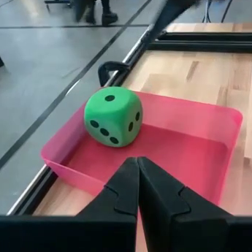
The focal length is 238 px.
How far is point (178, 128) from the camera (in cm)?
41.7
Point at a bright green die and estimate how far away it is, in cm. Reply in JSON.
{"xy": [113, 117], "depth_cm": 37.0}
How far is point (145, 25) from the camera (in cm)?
308.4
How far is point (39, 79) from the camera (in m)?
2.550
